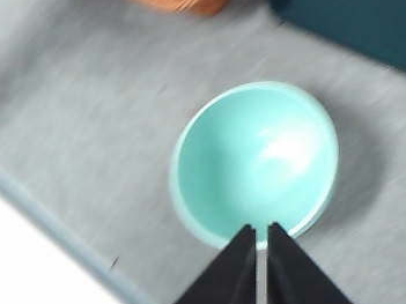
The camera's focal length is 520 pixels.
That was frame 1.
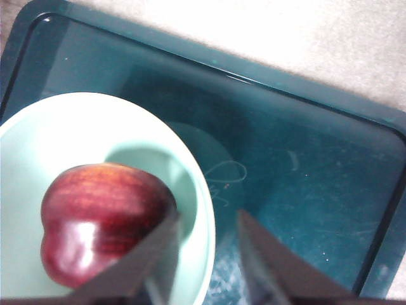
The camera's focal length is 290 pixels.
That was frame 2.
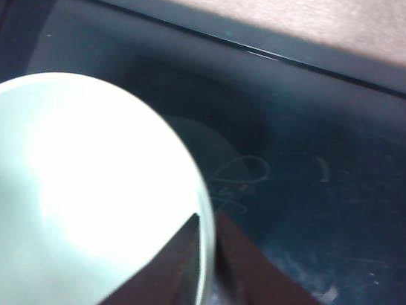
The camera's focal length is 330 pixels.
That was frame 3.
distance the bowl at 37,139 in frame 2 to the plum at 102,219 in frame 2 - 56 mm
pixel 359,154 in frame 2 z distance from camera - 152 mm
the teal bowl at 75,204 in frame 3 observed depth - 157 mm
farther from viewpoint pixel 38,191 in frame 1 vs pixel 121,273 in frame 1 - Pixel 38,191 in frame 1
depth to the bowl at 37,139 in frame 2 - 138 mm
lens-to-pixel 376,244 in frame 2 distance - 150 mm
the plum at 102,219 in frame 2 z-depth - 117 mm
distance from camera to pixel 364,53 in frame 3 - 145 mm
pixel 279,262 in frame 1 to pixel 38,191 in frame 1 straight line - 433 mm
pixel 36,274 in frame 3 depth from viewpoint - 150 mm
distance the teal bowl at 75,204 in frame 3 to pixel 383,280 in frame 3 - 137 mm
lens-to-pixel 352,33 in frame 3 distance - 147 mm
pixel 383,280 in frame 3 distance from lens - 140 mm
